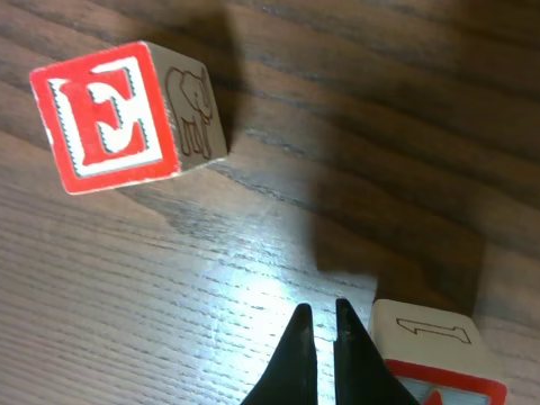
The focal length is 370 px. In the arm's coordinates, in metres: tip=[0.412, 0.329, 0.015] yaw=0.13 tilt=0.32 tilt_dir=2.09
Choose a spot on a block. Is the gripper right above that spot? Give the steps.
Block: at (126, 97)
Where the gripper would land: (322, 303)
Error right in the image ≈ -0.039 m
Error up in the image ≈ 0.059 m
Image right, in the arm's axes = (cos(yaw), sin(yaw)) = (cos(0.13), sin(0.13)) = (0.992, 0.130)
Image up, in the arm's axes = (-sin(yaw), cos(yaw)) = (-0.130, 0.992)
Move = error right × image right + error up × image up = -0.039 × (0.992, 0.130) + 0.059 × (-0.130, 0.992) = (-0.046, 0.053) m
New position = tip + move = (0.412, 0.329) + (-0.046, 0.053) = (0.366, 0.382) m
Distance to move = √((-0.046)² + 0.053²) = 0.070 m
Lined up (within 0.02 m)? 0.070 ≥ 0.02, so no
